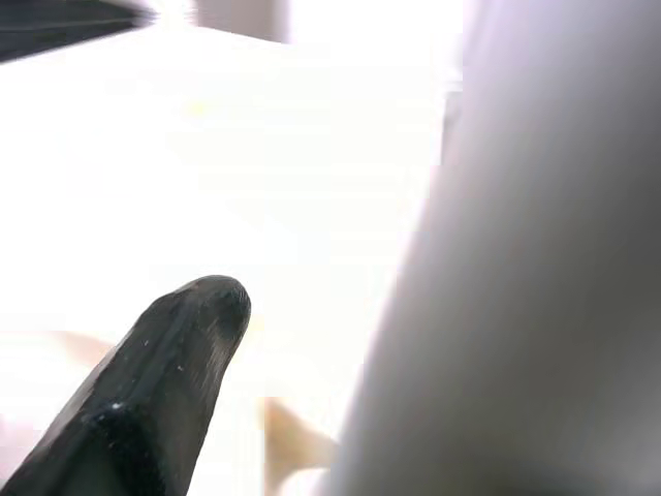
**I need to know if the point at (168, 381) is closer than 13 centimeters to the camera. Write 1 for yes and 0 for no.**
1

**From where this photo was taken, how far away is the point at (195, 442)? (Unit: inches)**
Roughly 2.7 inches

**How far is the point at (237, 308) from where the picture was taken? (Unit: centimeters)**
Roughly 9.3 centimeters

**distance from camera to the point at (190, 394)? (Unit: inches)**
Roughly 2.7 inches

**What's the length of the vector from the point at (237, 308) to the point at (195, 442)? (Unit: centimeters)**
Roughly 3.1 centimeters

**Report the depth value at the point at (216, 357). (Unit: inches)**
Roughly 3.1 inches

